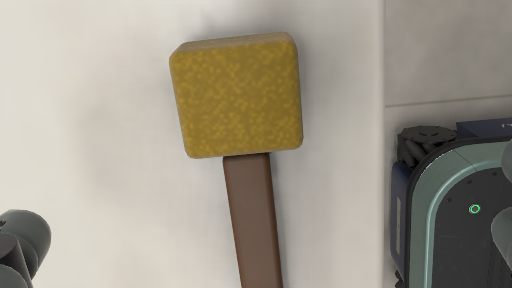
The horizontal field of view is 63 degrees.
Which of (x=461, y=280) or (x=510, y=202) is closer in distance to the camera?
(x=510, y=202)

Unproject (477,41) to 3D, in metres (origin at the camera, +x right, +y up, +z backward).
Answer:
(0.474, 0.220, -0.903)

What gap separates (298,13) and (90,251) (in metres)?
0.141

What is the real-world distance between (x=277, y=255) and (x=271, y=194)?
29mm

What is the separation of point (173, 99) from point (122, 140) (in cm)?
2.9

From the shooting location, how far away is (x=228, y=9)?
6.32 inches

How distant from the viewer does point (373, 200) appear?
0.614ft

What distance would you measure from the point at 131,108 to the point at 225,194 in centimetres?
5.4

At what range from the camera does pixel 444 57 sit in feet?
3.002

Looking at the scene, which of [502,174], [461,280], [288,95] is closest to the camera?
[288,95]

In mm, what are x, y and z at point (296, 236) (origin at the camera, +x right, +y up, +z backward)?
(19, -42, -193)

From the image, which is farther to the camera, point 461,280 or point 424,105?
point 424,105

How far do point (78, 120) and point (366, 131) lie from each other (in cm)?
12.0

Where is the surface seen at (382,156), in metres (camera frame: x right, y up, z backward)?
(0.054, -0.005, -0.181)

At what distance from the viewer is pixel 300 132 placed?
150 mm

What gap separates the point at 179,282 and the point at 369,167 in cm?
10.4

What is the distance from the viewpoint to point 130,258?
19.8 cm

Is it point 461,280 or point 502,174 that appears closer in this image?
point 502,174

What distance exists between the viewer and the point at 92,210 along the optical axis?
190 mm

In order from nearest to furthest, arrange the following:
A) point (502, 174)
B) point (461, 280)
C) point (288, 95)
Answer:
point (288, 95), point (502, 174), point (461, 280)

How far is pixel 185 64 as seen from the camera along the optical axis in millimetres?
140

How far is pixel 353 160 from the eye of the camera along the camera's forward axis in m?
0.181

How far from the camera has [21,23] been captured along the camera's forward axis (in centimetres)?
16.3
